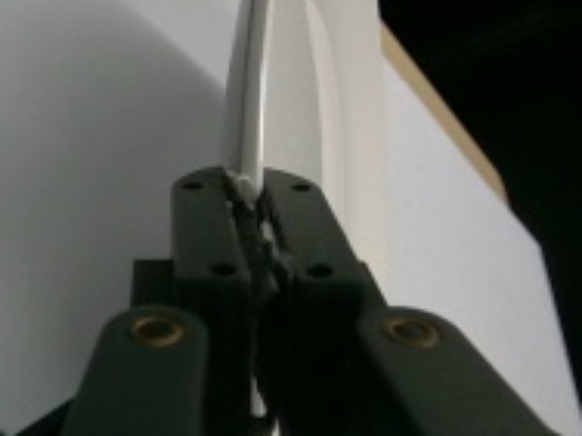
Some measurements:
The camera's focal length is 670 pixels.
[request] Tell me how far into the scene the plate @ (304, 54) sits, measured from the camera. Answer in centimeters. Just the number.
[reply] 23.3
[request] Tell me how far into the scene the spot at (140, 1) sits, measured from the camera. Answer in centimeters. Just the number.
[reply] 24.0
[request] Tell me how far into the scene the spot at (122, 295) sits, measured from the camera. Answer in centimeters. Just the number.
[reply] 19.0
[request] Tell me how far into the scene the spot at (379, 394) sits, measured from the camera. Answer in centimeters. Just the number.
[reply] 6.8
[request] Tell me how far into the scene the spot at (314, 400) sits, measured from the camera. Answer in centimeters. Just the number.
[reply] 8.6
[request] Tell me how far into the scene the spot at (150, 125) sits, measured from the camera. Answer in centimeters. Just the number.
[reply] 22.5
